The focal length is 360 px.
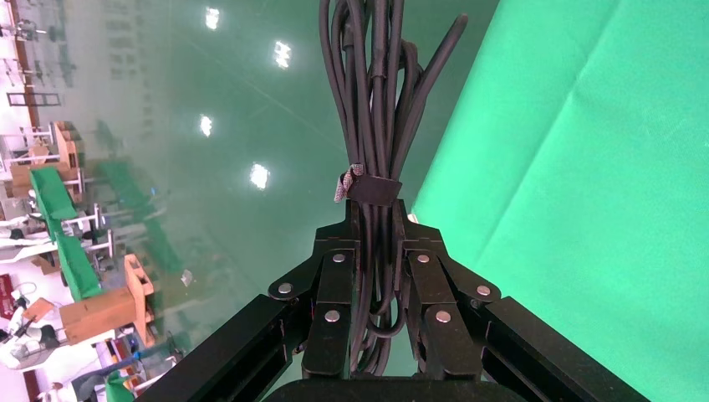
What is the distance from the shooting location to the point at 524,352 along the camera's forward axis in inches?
3.51

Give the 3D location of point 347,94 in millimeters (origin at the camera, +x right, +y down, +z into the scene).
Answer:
(-1, -43, 144)

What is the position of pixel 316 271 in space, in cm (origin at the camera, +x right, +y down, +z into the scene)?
(-1.1, 2.3, 11.5)

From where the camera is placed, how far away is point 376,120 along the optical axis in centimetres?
13.9

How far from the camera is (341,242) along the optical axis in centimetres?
13.2

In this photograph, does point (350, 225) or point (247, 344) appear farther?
point (350, 225)

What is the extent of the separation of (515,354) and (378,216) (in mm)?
71

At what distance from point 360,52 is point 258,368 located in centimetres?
11.1

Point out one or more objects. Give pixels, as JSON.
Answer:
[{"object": "data cable", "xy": [376, 100]}]

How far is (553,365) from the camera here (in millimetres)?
82

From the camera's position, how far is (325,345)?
0.08 meters

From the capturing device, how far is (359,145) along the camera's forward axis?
0.478 feet

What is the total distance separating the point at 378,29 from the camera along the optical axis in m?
0.13

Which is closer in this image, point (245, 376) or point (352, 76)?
point (245, 376)

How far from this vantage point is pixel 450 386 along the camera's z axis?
0.07 m

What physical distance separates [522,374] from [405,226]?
0.213ft

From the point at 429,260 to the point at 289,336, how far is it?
51 millimetres
